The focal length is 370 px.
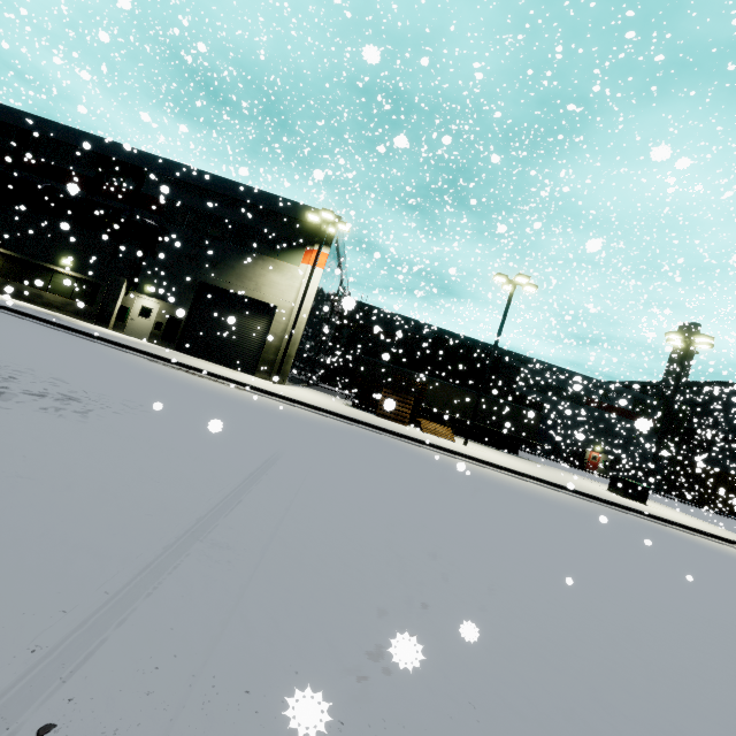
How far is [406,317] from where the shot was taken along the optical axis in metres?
44.8

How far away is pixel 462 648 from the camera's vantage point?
3033 mm

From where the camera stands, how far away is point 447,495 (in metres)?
8.42

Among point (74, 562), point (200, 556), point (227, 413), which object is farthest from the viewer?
point (227, 413)

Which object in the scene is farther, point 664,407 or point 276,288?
point 664,407

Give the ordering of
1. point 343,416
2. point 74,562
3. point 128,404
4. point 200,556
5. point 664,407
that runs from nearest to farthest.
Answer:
point 74,562
point 200,556
point 128,404
point 343,416
point 664,407

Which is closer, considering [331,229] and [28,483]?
[28,483]

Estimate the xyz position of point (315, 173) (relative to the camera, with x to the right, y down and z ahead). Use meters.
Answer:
(-0.55, -2.04, 3.85)

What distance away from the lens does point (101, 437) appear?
16.7 ft

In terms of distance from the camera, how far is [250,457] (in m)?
6.41

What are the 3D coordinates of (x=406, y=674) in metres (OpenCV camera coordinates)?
(0.27, 2.13, 2.56)

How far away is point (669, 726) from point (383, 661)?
2.40m

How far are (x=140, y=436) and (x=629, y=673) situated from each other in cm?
661

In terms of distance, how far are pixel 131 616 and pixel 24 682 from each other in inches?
23.0

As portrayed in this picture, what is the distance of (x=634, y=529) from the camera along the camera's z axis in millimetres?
12180

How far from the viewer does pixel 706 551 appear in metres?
12.5

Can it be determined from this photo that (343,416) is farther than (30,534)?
Yes

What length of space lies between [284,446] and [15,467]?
475 cm

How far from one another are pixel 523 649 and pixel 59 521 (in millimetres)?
4109

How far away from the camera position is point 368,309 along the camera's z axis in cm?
4466

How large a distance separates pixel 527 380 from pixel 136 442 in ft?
151

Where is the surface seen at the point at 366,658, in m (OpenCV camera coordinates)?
(-0.01, 2.02, 2.56)

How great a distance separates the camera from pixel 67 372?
8.40 m
